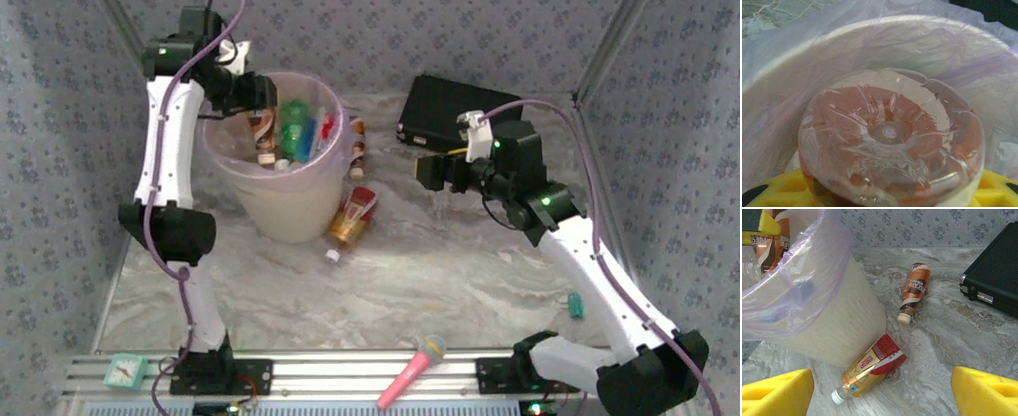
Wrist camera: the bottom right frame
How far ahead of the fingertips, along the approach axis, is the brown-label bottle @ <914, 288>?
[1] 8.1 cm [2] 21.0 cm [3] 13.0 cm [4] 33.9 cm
4
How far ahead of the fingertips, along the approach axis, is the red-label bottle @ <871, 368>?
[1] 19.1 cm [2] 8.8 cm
1
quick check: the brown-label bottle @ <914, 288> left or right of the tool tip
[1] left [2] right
2
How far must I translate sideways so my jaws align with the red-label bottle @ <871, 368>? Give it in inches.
Left: 0.7 in.
